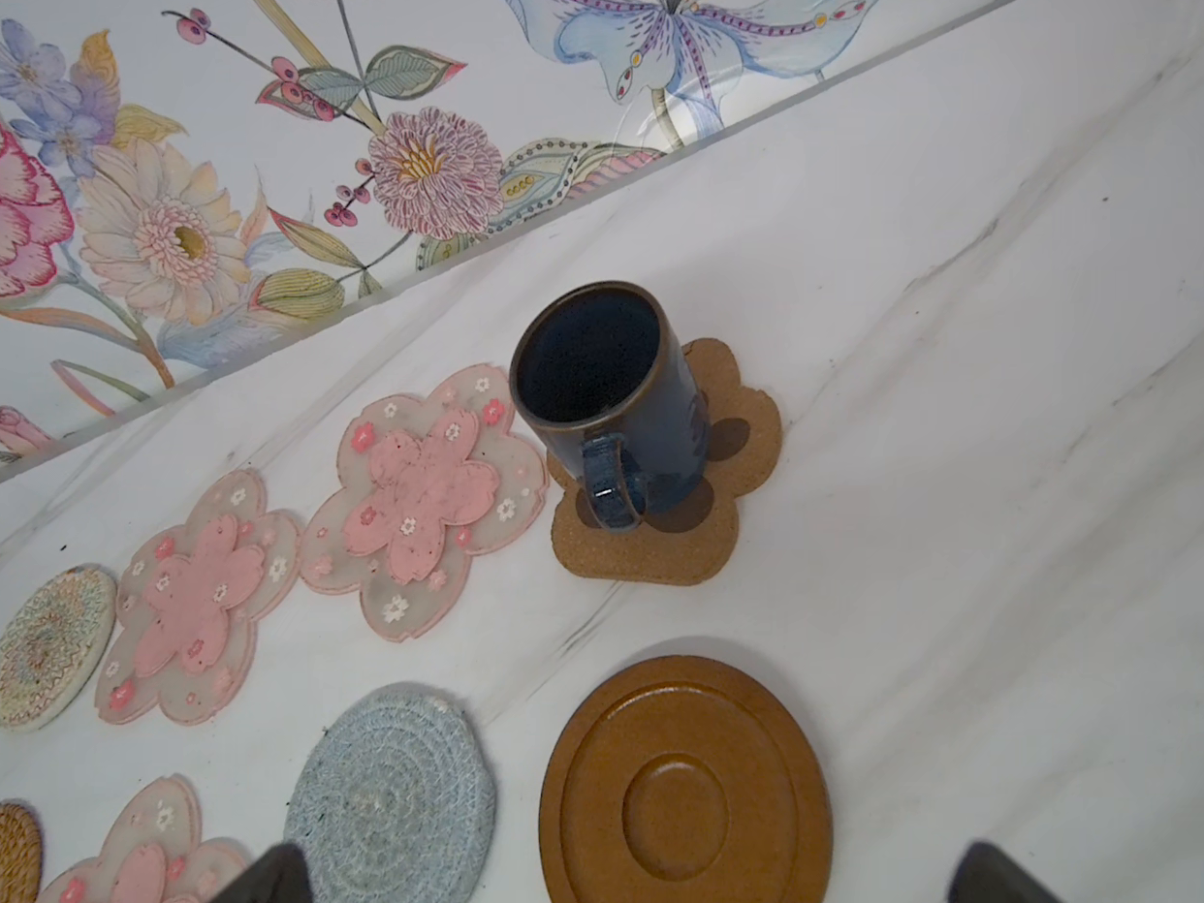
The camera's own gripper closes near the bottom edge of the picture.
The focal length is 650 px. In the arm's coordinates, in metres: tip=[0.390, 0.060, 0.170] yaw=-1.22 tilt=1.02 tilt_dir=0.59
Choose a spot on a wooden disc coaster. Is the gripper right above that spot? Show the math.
Wooden disc coaster: at (686, 832)
Where the gripper would land: (781, 888)
Offset right in the picture ≈ -0.032 m
Offset up in the picture ≈ 0.017 m
Picture right, in the arm's axes = (cos(yaw), sin(yaw)) = (cos(-1.22), sin(-1.22)) = (0.344, -0.939)
Picture up, in the arm's axes = (-sin(yaw), cos(yaw)) = (0.939, 0.344)
Move = offset right × picture right + offset up × picture up = -0.032 × (0.344, -0.939) + 0.017 × (0.939, 0.344) = (0.005, 0.036) m
New position = tip + move = (0.390, 0.060) + (0.005, 0.036) = (0.395, 0.096) m
Distance to move = √(0.005² + 0.036²) = 0.036 m
Lined up (within 0.02 m)? 0.036 ≥ 0.02, so no
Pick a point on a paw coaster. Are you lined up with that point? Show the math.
Paw coaster: at (737, 443)
Where the gripper would land: (781, 888)
Offset right in the picture ≈ 0.001 m
Offset up in the picture ≈ 0.167 m
Picture right, in the arm's axes = (cos(yaw), sin(yaw)) = (cos(-1.22), sin(-1.22)) = (0.344, -0.939)
Picture up, in the arm's axes = (-sin(yaw), cos(yaw)) = (0.939, 0.344)
Move = offset right × picture right + offset up × picture up = 0.001 × (0.344, -0.939) + 0.167 × (0.939, 0.344) = (0.157, 0.057) m
New position = tip + move = (0.390, 0.060) + (0.157, 0.057) = (0.547, 0.117) m
Distance to move = √(0.157² + 0.057²) = 0.167 m
Lined up (within 0.02 m)? 0.167 ≥ 0.02, so no
